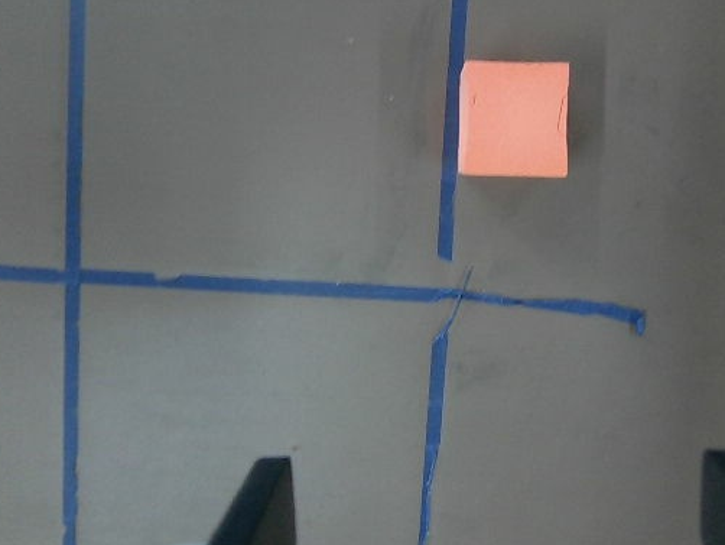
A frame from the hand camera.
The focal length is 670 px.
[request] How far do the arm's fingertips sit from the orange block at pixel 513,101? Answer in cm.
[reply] Roughly 24.9 cm.
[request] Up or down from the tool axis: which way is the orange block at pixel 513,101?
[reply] Up.
